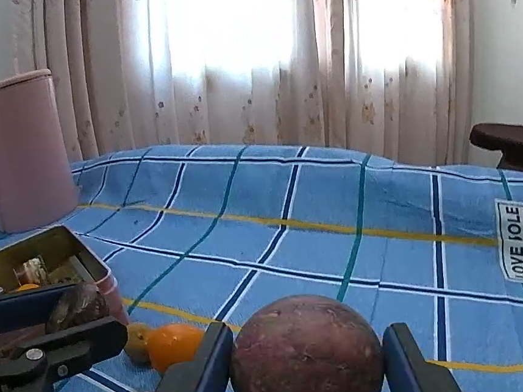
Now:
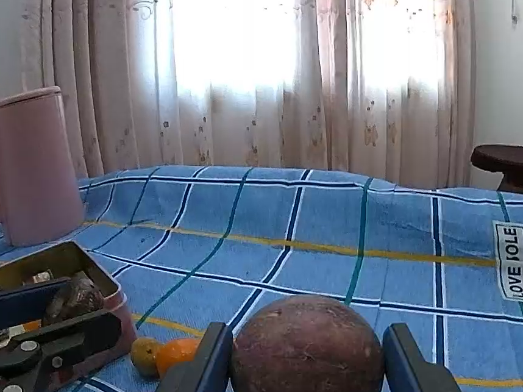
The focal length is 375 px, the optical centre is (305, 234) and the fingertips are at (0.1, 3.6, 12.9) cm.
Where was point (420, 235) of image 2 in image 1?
[419, 213]
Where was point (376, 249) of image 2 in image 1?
[374, 228]
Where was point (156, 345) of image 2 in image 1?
[147, 331]
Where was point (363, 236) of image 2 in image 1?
[361, 215]
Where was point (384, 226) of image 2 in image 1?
[383, 204]
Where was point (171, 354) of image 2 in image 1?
[163, 340]
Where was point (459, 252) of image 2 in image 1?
[460, 231]
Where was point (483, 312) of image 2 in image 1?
[485, 293]
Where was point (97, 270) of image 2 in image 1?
[88, 255]
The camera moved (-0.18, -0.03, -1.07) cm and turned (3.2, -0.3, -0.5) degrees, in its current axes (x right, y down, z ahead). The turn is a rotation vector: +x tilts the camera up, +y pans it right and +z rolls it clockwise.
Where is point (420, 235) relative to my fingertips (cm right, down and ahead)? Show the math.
In image 1: (419, 213)
Lens distortion: small
Corrected for the turn = (419, 213) rotated by (-3.2, 0.3, 0.5) degrees = (421, 235)
Parallax in x = 421 - 420 = 1 px, too small to triangulate
Depth by eye ~ 36.1 cm
Right of the camera ~ 11.4 cm
Down from the camera ~ 0.1 cm
Offset = (right, down, depth) - fingertips = (11.4, 0.1, 36.1) - (0.1, 3.6, 12.9) = (11.3, -3.5, 23.2) cm
Would closing now pinch that exact spot? no
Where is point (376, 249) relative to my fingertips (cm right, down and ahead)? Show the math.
In image 1: (374, 228)
Lens distortion: small
Corrected for the turn = (374, 228) rotated by (-3.2, 0.3, 0.5) degrees = (376, 250)
Parallax in y = 250 - 249 = 1 px, too small to triangulate
Depth by eye ~ 37.0 cm
Right of the camera = (x - centre x) * depth / focal length = (376 - 305) * 37.0 / 375 = 7.0 cm
Down from the camera = (y - centre y) * depth / focal length = (249 - 234) * 37.0 / 375 = 1.5 cm
Offset = (right, down, depth) - fingertips = (7.0, 1.5, 37.0) - (0.1, 3.6, 12.9) = (6.9, -2.1, 24.1) cm
Would closing now pinch that exact spot? no
